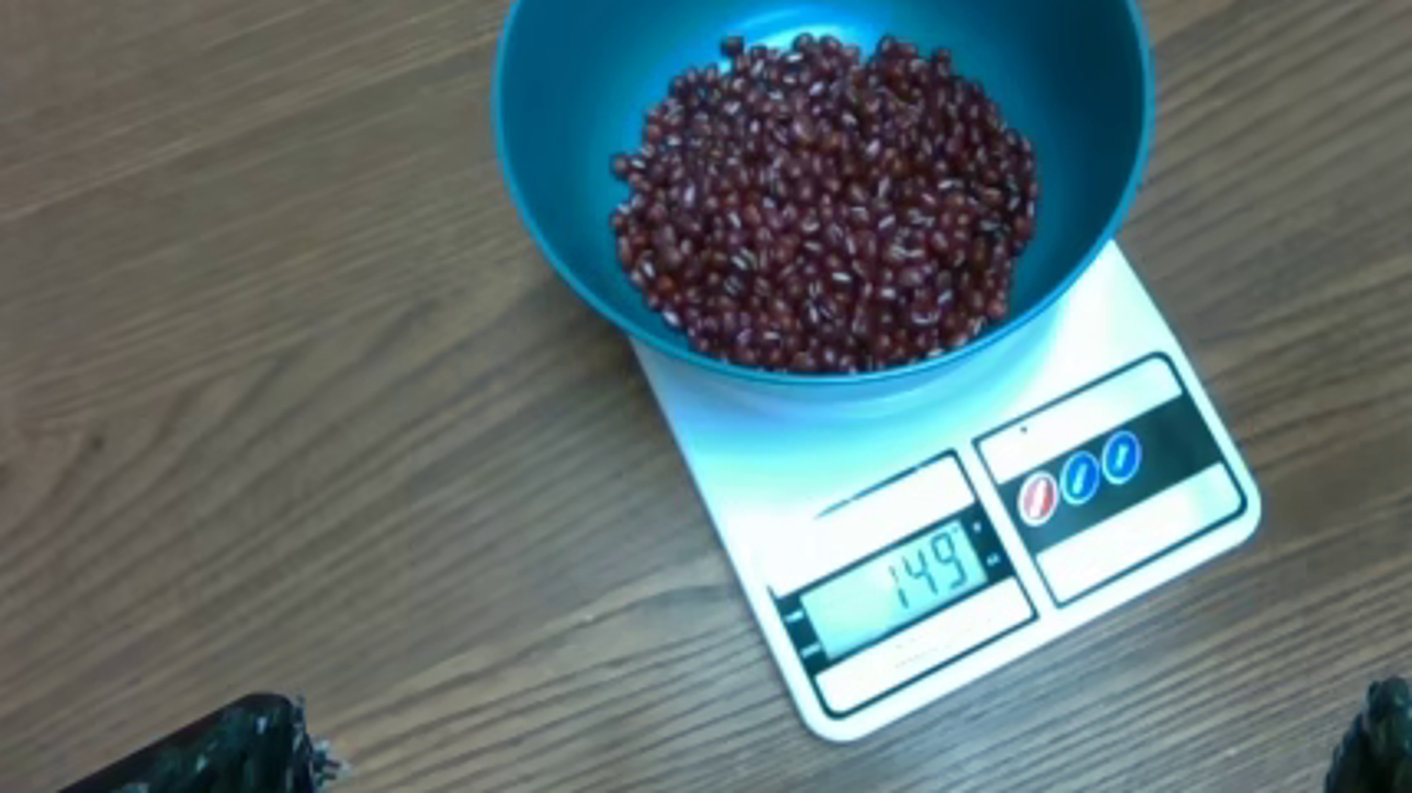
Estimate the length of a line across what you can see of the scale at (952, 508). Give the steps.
Real span ≈ 15.3 cm
Edges: (728, 552), (1177, 341)
Span in the image = √((1177 - 728)² + (552 - 341)²) = 496 px
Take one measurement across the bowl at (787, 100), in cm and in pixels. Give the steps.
Real span ≈ 16.7 cm
Edges: (495, 100), (1150, 100)
Span in the image = 1150 - 495 = 655 px
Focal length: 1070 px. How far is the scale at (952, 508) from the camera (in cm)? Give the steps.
Distance = focal length × real span / span in the image = 1070 × 15.3 / 496 = 33.0 cm
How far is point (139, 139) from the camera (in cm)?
38.7
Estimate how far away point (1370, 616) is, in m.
0.33
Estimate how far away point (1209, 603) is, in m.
0.33
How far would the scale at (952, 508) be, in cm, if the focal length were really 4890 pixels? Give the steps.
Distance = focal length × real span / span in the image = 4890 × 15.3 / 496 = 150.8 cm
